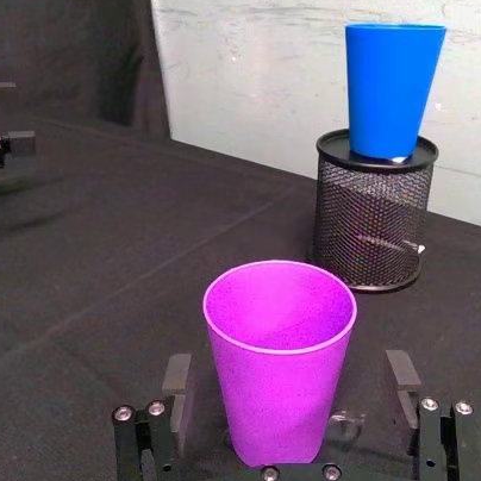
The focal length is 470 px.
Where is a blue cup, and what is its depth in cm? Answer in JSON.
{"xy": [394, 89], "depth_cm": 28.7}
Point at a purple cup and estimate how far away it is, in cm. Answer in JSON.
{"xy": [281, 361], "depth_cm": 16.4}
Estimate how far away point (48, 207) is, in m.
0.471
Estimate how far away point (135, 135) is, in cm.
69.6
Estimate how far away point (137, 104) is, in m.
1.044
